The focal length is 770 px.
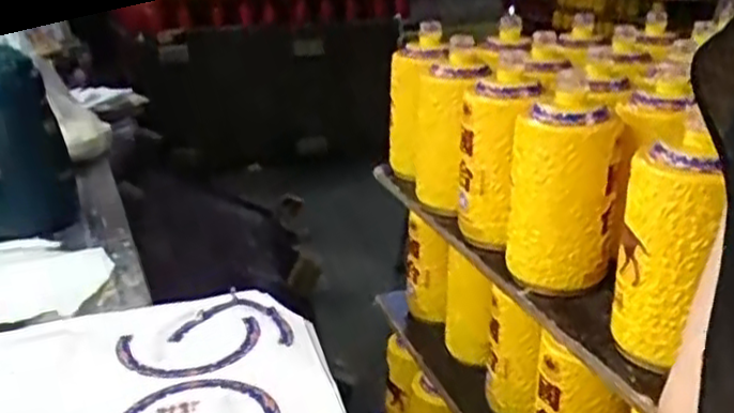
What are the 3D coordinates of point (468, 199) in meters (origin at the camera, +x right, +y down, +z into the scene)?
(0.103, -0.007, 0.780)

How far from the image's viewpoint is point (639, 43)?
0.911 meters

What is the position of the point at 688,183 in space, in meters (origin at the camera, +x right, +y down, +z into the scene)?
(0.215, -0.015, 0.512)

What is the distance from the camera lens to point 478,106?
0.757 m

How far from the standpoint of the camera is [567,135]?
64.4cm

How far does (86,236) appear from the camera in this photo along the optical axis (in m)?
0.852

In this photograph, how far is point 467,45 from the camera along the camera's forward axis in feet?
2.868

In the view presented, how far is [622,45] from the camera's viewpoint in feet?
2.942

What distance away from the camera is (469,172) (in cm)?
77.1

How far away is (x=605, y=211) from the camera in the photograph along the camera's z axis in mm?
663

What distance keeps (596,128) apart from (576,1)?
61.3 cm

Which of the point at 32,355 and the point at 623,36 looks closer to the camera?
the point at 32,355

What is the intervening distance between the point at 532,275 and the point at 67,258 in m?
0.480

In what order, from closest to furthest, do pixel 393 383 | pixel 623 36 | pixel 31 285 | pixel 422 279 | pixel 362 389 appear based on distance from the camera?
1. pixel 31 285
2. pixel 623 36
3. pixel 422 279
4. pixel 393 383
5. pixel 362 389

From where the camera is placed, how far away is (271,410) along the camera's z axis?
20.61 inches

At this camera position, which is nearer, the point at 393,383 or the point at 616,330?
the point at 616,330

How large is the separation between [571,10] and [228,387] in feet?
2.822

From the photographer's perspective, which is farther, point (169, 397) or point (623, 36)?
point (623, 36)

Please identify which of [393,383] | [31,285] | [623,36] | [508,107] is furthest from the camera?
[393,383]

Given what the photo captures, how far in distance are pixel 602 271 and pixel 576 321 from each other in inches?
2.79

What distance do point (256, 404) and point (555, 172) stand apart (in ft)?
1.025

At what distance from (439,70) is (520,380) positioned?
1.146 ft

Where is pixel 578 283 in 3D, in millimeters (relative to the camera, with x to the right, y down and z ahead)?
(187, 68, 678)
